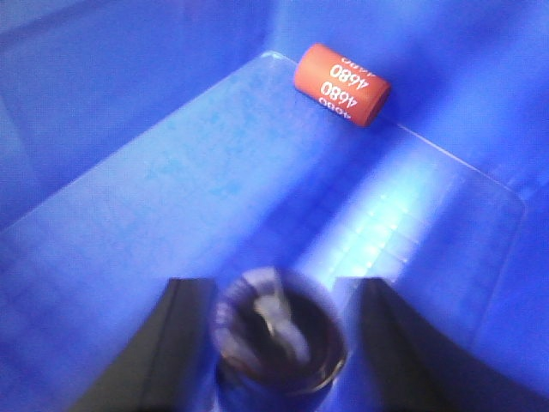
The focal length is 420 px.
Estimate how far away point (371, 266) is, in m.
0.309
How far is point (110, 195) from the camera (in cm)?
31.0
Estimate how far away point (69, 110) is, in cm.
26.6
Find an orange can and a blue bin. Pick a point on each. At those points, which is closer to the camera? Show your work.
Orange can: at (346, 87), depth ~ 38.7 cm
Blue bin: at (165, 150), depth ~ 34.0 cm
Depths: 34.0 < 38.7
Closer: blue bin
